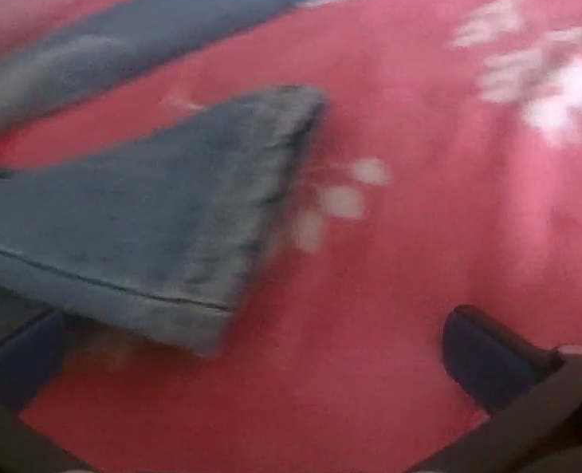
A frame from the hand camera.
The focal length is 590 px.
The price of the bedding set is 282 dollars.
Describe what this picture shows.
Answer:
A blurry close-up shows blue denim lying on a pinkish-red fabric with a pale leafy pattern, with dark gripper fingers at the lower edges.
Depth reading at point x=93, y=100? Use centimetres.
Answer:
36.7cm
From where this photo was taken, how far away is point x=419, y=202? Use centimetres.
Answer:
18.5cm
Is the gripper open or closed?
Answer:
The gripper is open, with its two fingers apart.
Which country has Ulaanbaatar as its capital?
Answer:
Mongolia
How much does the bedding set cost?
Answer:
282 dollars
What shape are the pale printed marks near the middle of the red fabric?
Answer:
Rounded, like leaves or petals
Find the distance between the point at x=113, y=226 and the camera. Use centimetres.
Answer:
18.6cm
